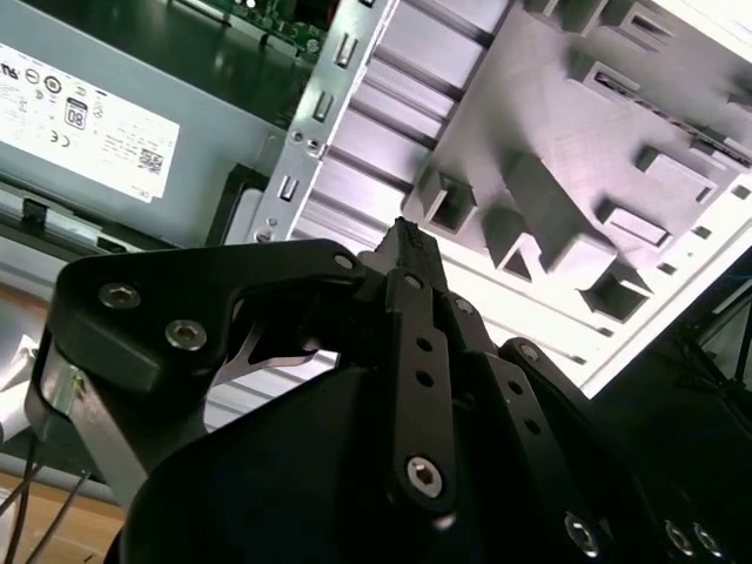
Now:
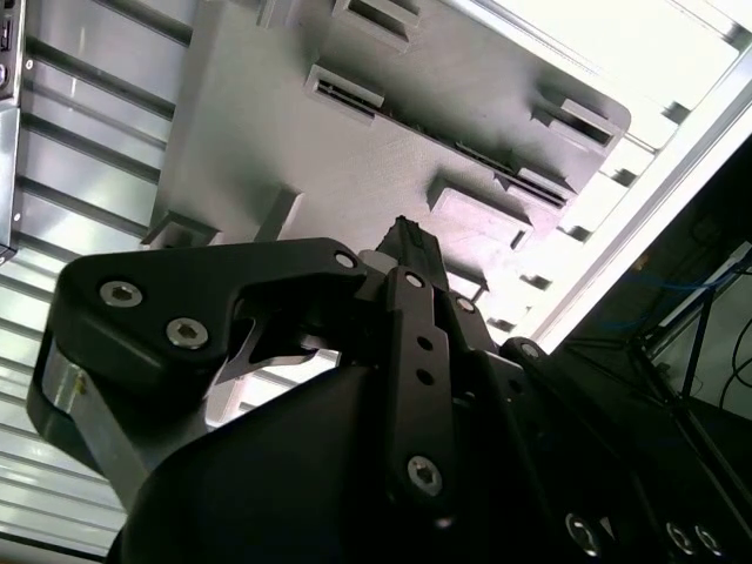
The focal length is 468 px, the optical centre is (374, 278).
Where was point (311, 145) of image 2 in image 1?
[560, 121]
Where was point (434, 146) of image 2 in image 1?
[649, 123]
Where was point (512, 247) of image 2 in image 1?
[698, 200]
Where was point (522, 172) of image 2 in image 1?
[726, 140]
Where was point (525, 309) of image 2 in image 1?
[688, 255]
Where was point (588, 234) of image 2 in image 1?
[747, 192]
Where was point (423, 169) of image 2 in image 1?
[638, 141]
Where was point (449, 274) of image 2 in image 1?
[644, 222]
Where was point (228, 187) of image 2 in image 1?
[488, 153]
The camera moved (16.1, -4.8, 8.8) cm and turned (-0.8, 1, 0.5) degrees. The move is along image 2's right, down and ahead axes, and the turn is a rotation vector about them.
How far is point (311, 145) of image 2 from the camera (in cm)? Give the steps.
Same point in image 1: (560, 121)
Lens distortion: small
Without the rotation = (560, 121) rotated by (0.8, -1, -0.5) degrees = (550, 113)
Shift in x = 550 − 311 = 239 px
Pixels from centre = 550 − 374 = 176 px
Depth = (focal length × move right − pixels from centre × move ahead) / shift = (468 × 16.1 − 176 × 8.8) / 239 = (7534.8 − 1548.8) / 239 = 5986 / 239 = 25.0 cm
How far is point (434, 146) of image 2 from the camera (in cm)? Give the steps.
Same point in image 1: (649, 123)
Lens distortion: small
Without the rotation = (649, 123) rotated by (0.8, -1, -0.5) degrees = (638, 115)
Shift in x = 638 − 434 = 204 px
Pixels from centre = 638 − 374 = 264 px
Depth = (focal length × move right − pixels from centre × move ahead) / shift = (468 × 16.1 − 264 × 8.8) / 204 = (7534.8 − 2323.2) / 204 = 5211.6 / 204 = 25.5 cm
